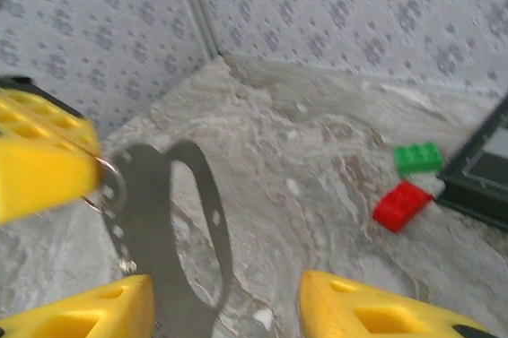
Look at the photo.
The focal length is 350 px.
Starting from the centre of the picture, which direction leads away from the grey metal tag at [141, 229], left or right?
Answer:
Right
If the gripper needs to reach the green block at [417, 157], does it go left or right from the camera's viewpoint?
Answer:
Right
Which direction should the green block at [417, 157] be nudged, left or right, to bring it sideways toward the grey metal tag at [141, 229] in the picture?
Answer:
Left
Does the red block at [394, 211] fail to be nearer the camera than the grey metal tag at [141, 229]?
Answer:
Yes
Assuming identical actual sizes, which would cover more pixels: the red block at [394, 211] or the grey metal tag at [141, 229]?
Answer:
The grey metal tag
